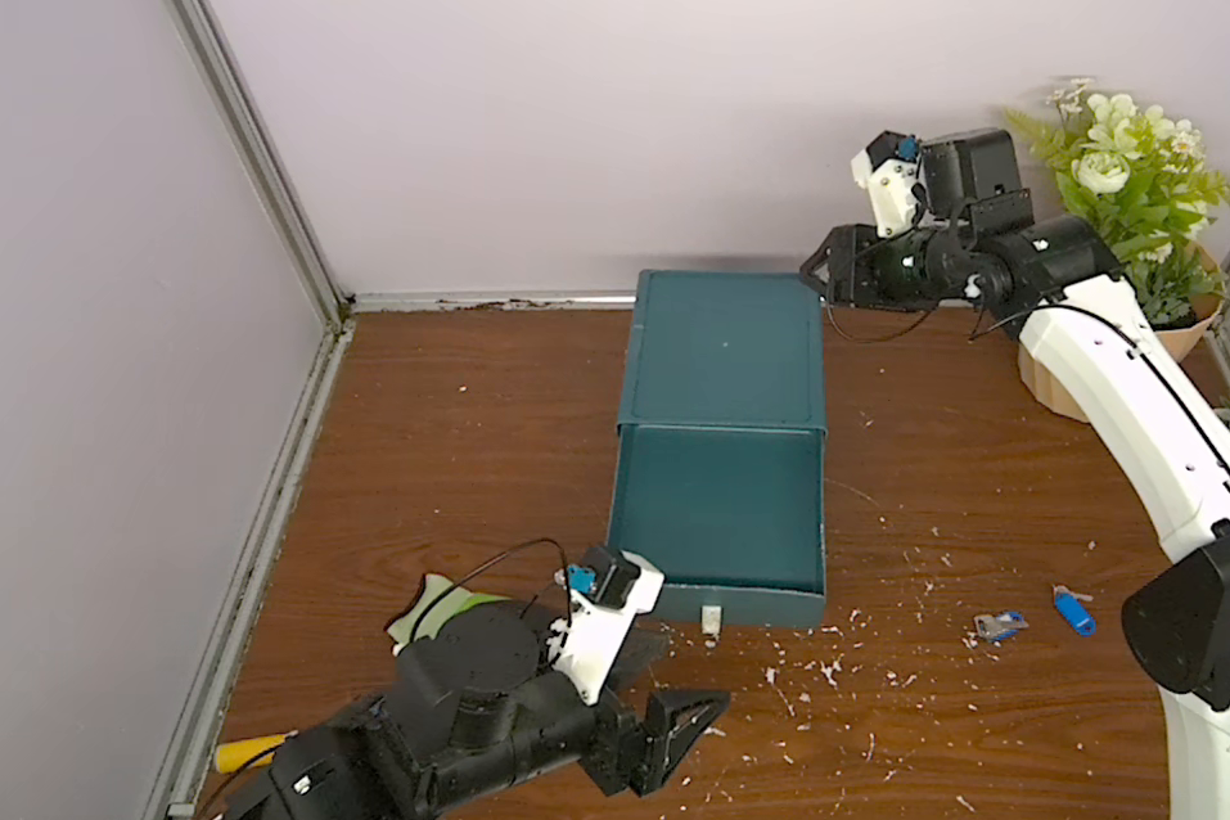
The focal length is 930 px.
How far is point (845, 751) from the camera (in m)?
0.862
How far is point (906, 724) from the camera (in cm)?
88.3
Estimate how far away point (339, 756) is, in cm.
51.3
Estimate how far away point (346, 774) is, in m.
0.506
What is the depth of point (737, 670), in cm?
91.7
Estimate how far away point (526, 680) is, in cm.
50.1
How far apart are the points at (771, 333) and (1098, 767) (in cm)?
50.1
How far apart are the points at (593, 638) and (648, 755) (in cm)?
8.0
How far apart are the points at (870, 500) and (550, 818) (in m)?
0.459
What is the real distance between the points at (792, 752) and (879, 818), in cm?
9.4
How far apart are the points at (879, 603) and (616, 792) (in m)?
0.443
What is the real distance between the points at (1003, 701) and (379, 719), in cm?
60.7
